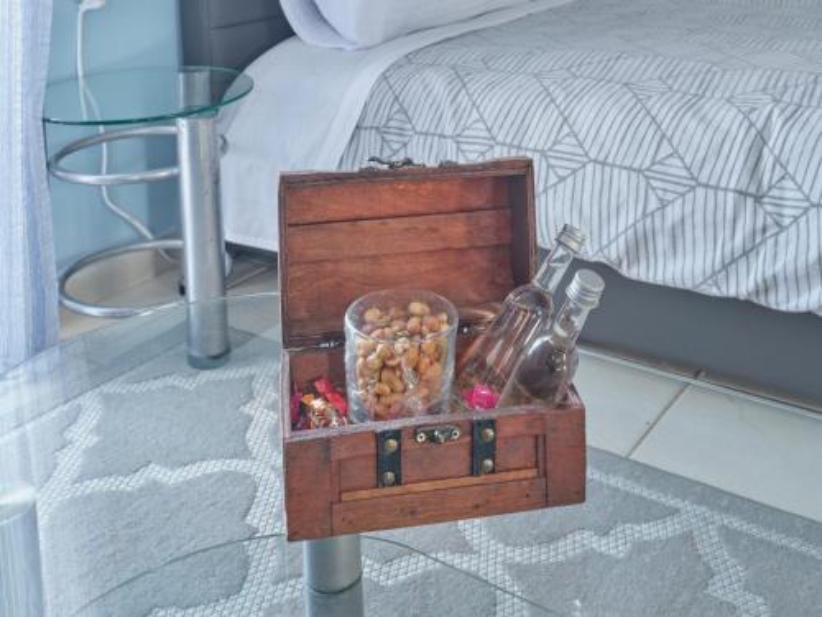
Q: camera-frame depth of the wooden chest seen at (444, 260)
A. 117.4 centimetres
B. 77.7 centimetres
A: A
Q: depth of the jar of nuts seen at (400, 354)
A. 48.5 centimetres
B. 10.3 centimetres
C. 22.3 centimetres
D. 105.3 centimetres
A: D
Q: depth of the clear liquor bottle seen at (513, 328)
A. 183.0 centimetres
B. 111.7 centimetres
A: B
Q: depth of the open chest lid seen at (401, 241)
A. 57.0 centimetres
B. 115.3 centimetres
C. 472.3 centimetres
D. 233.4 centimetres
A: B
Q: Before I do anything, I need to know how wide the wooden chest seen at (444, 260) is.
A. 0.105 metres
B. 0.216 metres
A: B
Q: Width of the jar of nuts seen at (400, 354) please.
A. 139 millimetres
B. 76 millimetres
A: B
